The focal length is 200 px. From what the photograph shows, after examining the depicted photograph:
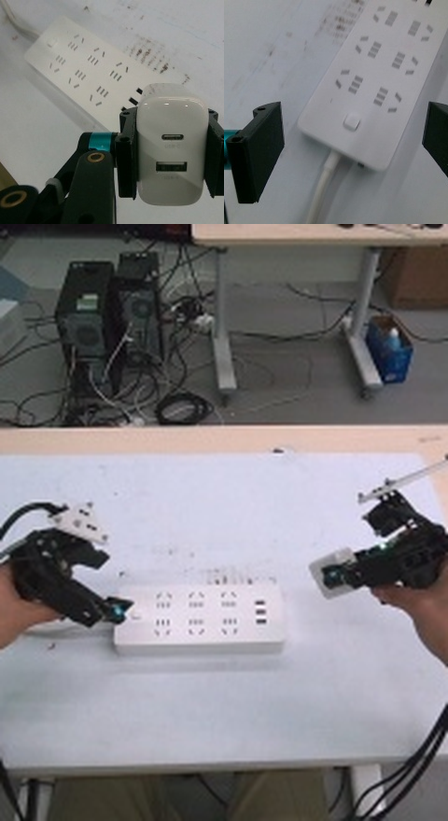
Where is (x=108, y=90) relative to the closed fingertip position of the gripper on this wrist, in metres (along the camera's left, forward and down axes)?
(0.030, 0.138, -0.032)

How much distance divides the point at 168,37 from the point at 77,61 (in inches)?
5.02

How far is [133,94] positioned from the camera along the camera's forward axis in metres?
0.23

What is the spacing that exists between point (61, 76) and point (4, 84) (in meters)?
0.12

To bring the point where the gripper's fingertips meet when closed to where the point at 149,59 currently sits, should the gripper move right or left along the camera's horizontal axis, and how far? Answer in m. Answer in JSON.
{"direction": "right", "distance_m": 0.024}

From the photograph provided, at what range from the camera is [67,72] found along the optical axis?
27.8 centimetres

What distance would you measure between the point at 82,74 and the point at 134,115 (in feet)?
0.58

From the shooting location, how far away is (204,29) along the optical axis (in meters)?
0.26

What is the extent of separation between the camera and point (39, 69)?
29.7 cm

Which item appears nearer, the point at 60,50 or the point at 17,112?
the point at 60,50

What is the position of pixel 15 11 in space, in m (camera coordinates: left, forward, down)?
(0.174, 0.404, -0.184)

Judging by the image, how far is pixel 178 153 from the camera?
86 mm

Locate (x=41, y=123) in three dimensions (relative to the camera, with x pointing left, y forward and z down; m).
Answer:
(0.096, 0.304, 0.016)

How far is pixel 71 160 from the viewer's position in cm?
8.0

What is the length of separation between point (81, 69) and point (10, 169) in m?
0.17

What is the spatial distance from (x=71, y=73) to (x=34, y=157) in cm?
12.3

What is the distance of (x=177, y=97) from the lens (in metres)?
0.08

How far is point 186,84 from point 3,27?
347mm

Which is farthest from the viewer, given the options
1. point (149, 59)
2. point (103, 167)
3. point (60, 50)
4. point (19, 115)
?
point (19, 115)

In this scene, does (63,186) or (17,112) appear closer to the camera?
(63,186)

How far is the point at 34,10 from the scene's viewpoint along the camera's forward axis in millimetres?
387

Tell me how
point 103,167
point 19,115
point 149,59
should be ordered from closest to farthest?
point 103,167 → point 149,59 → point 19,115

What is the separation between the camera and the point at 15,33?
384 millimetres

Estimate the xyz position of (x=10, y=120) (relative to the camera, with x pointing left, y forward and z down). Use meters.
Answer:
(0.146, 0.325, 0.013)

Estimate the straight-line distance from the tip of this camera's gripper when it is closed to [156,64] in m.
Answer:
0.17

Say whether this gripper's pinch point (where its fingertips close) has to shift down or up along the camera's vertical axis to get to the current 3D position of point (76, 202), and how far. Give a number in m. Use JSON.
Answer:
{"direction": "down", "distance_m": 0.016}

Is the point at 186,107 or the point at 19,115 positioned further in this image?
the point at 19,115
